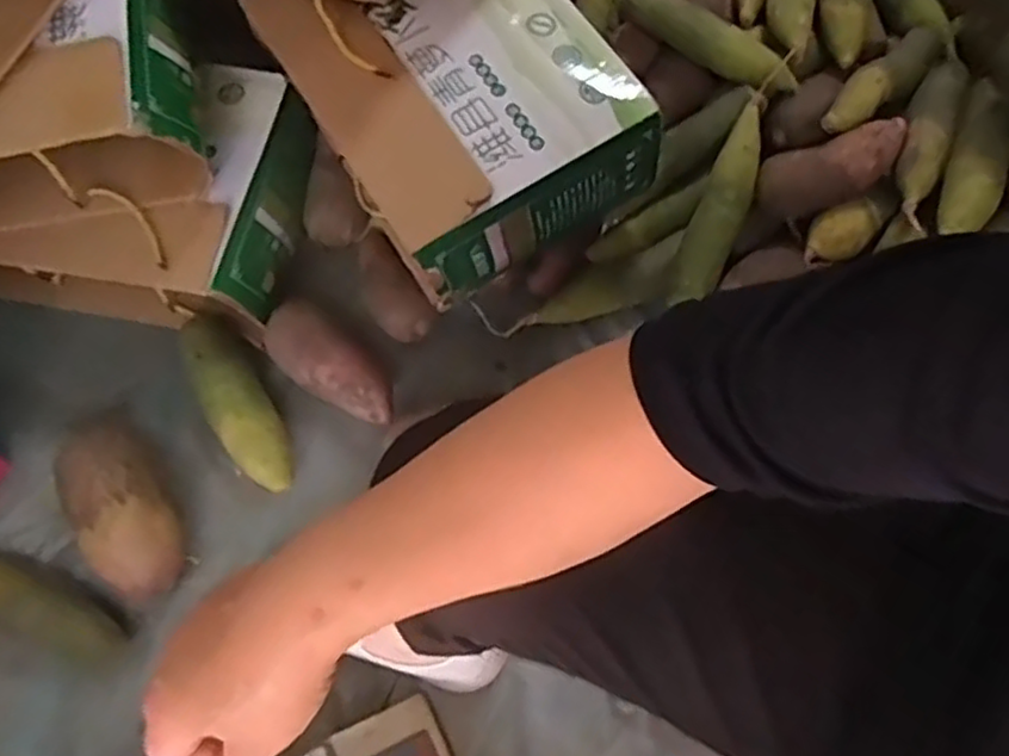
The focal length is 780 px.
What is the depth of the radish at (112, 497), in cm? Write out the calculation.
Endpoints: (88, 417), (157, 599)
Physical size ≈ 17.8 cm
Apparent size = sqrt((157 - 88)^2 + (599 - 417)^2) = 195 px
Distance from the camera = focal length * physical size / apparent size = 780 * 17.8 / 195 = 71.2 cm
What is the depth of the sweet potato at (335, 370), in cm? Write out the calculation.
Endpoints: (273, 311), (391, 422)
Physical size ≈ 16.8 cm
Apparent size = sqrt((391 - 273)^2 + (422 - 311)^2) = 162 px
Distance from the camera = focal length * physical size / apparent size = 780 * 16.8 / 162 = 80.9 cm
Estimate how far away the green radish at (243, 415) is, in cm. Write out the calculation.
Endpoints: (191, 321), (284, 490)
Physical size ≈ 19.7 cm
Apparent size = sqrt((284 - 191)^2 + (490 - 321)^2) = 193 px
Distance from the camera = focal length * physical size / apparent size = 780 * 19.7 / 193 = 79.6 cm
